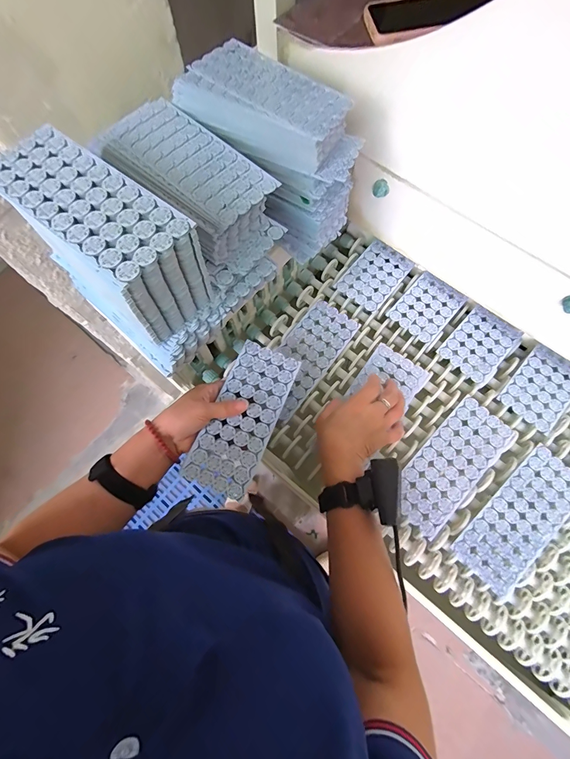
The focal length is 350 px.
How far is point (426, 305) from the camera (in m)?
0.58
